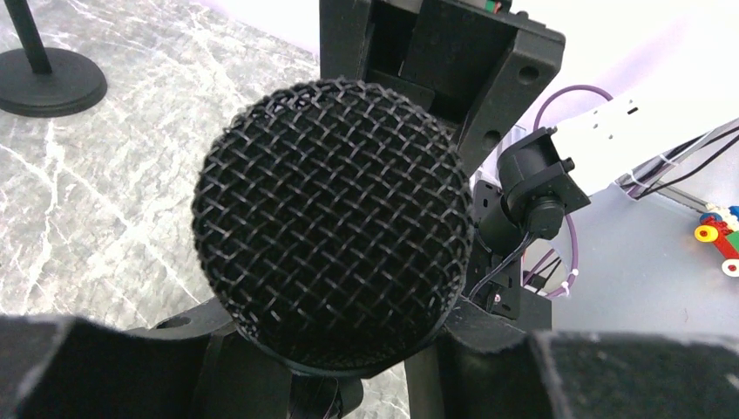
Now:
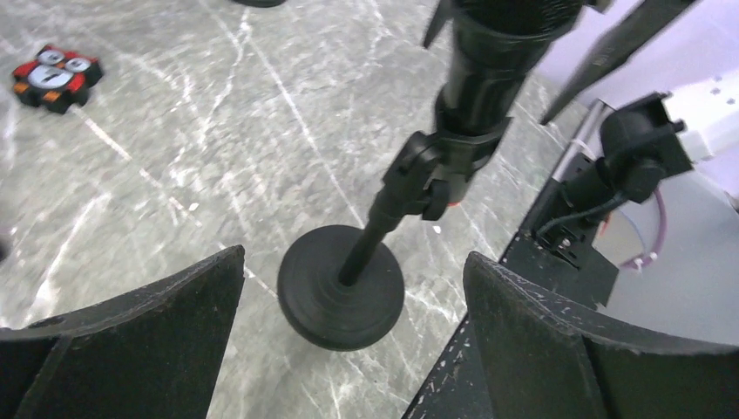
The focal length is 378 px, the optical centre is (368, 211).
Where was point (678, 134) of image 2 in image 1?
[569, 173]
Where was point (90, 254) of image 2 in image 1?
out of view
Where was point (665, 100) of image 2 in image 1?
[552, 136]
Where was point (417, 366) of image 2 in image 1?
out of view
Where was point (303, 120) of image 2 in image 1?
[164, 257]
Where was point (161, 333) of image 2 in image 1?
on the gripper
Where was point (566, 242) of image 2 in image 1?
[496, 298]
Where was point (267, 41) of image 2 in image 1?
[91, 160]
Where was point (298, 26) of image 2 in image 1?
[129, 126]
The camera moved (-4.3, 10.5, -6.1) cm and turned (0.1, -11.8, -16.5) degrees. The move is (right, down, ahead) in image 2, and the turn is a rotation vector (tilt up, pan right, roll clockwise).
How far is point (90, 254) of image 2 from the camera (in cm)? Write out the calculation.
In image 1: out of view, so can't triangulate
Estimated depth ≈ 29.5 cm
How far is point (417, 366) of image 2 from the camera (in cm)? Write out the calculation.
In image 1: out of view, so can't triangulate
Estimated depth ≈ 32.6 cm
